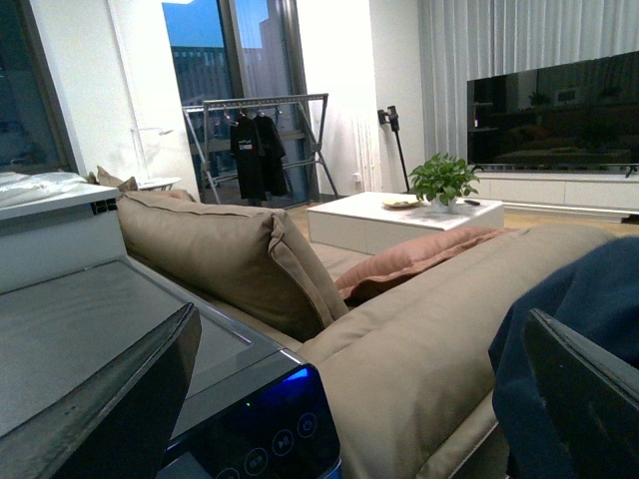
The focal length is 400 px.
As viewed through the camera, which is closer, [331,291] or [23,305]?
[23,305]

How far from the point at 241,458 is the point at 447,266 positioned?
610mm

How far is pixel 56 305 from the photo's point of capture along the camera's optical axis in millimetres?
480

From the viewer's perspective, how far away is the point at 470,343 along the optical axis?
0.525 metres

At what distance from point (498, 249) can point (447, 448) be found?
1.567ft

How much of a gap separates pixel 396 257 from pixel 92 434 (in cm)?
96.6

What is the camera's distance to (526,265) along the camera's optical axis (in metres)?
0.713

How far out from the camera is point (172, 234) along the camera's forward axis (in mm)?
815

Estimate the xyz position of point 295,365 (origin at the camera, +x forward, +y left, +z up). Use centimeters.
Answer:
(29.3, 1.8, -8.9)

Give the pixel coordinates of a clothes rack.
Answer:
[265, 101]

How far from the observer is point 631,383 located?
2.81 inches

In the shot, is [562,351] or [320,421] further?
[320,421]

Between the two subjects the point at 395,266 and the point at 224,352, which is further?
the point at 395,266

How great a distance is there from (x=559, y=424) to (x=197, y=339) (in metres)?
0.086

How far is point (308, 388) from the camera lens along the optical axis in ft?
0.956

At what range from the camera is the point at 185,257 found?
763mm

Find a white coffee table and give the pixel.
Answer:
(390,216)

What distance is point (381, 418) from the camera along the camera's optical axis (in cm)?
40.2

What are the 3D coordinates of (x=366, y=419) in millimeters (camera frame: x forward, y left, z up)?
(394, -48, -173)
